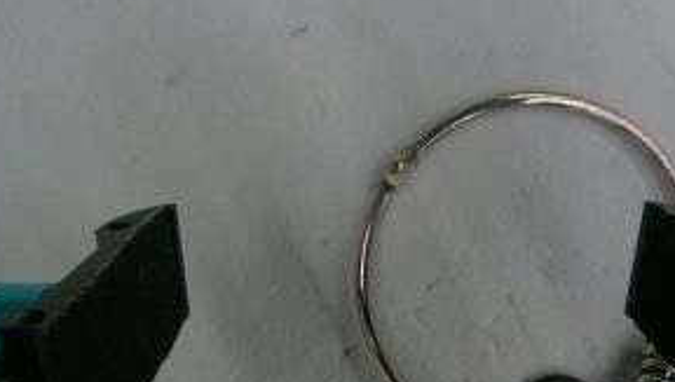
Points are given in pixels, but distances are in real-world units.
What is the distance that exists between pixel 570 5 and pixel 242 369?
0.399 ft

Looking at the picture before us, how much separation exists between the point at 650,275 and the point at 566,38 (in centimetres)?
6.5

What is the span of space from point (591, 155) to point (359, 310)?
70mm

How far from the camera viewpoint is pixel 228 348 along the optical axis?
4.90 inches

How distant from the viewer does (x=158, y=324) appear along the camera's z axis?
8.3cm

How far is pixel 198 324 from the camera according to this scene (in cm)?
12.5

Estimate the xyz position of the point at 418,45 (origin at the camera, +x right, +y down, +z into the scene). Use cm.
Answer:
(2.0, -3.6, 12.6)

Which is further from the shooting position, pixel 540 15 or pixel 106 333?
pixel 540 15

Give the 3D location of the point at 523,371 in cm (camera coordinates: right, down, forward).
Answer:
(4.7, 4.5, 12.5)

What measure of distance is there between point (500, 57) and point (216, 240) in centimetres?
8.3

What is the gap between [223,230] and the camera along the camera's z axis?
0.12 meters

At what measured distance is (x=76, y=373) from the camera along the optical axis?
0.06 m

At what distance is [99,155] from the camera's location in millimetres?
125

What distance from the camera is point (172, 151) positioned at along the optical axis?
0.411ft

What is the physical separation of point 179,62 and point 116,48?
16 millimetres

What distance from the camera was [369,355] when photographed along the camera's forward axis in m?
0.12

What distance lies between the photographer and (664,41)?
127mm

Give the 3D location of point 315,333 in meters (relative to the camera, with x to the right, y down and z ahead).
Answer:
(-0.005, 0.035, 0.125)

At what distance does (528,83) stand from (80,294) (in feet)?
0.36

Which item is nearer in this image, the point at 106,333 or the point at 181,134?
the point at 106,333
